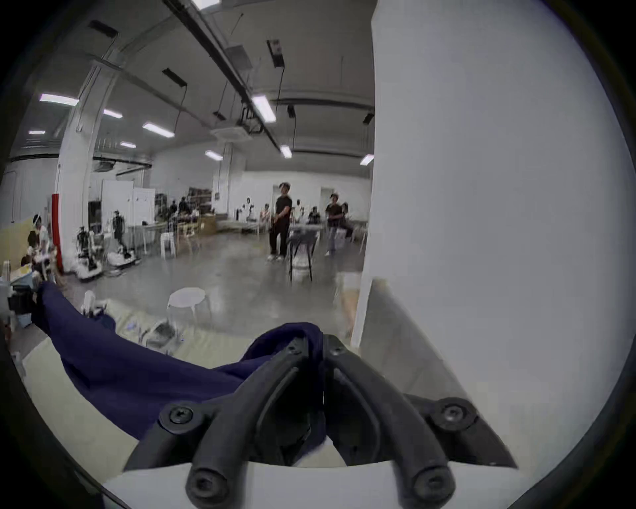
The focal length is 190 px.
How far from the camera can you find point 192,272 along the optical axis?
293.6 cm

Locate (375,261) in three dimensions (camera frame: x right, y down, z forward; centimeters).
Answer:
(31.9, 3.6, 101.2)

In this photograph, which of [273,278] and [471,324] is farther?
[273,278]

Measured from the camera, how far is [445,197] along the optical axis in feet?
1.34

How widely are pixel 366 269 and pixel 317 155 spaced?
21.302ft

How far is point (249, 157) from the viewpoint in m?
6.23

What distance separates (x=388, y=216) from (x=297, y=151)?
6.74 meters

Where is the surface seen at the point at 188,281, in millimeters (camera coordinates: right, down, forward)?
(-2091, 419, 2560)

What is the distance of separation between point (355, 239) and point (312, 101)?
4.66 metres

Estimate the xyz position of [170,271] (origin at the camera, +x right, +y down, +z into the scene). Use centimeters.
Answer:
(-272.6, 29.8, 279.2)

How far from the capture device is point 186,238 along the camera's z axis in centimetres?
405.6

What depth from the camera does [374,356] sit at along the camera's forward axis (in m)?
0.65

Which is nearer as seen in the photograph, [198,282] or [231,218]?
[198,282]

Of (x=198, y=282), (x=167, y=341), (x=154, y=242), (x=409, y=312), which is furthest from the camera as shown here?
(x=154, y=242)

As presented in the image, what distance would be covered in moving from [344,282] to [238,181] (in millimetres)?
5706

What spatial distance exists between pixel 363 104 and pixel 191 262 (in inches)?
205.47

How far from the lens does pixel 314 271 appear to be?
3606 mm

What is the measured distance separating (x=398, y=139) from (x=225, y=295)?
2.54 meters

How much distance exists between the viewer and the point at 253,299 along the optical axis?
91.60 inches

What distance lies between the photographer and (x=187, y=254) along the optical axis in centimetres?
386.3

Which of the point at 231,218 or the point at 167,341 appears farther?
the point at 231,218

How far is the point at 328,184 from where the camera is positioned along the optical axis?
653.7 centimetres

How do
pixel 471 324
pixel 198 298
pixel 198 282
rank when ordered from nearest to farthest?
pixel 471 324 < pixel 198 298 < pixel 198 282
